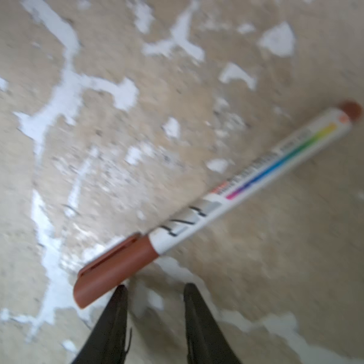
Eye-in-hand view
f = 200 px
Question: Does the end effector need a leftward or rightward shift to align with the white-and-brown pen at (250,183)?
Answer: right

